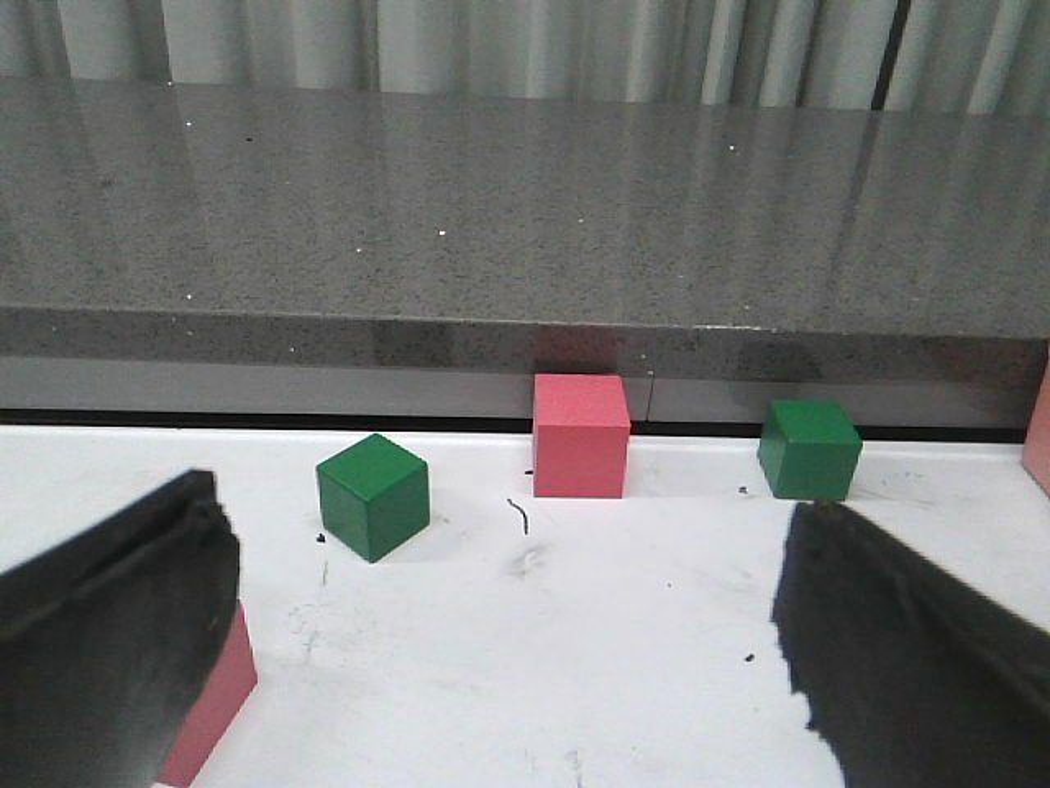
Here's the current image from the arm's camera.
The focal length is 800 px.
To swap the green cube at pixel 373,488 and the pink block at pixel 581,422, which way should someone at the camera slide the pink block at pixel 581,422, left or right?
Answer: Left.
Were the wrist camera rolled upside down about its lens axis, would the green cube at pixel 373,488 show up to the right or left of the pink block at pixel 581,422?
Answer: Right.
